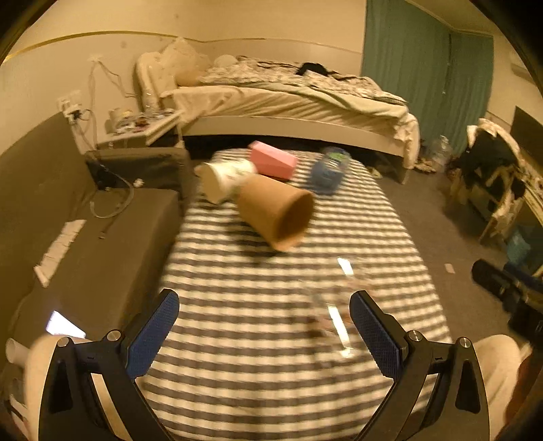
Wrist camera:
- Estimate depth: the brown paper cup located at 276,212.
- Around 24.2cm.
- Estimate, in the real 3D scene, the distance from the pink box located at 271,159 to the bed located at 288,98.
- Around 109.0cm.
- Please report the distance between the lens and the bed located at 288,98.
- Around 117.8cm.
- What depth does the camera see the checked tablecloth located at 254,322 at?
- Around 22.0cm.
